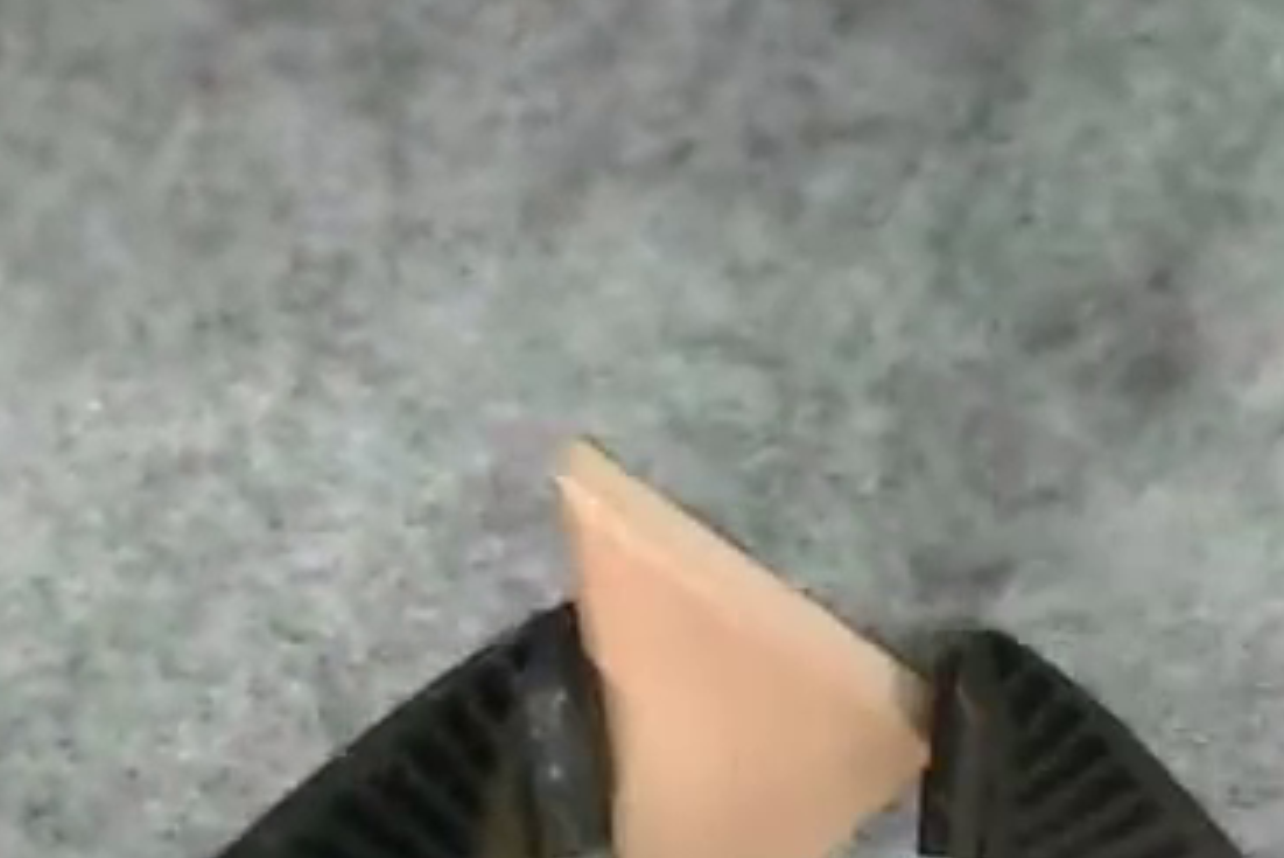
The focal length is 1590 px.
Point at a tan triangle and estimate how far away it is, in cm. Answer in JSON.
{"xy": [757, 719], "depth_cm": 12.1}
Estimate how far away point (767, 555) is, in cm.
12.3
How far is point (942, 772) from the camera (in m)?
0.118
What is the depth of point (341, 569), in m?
0.122
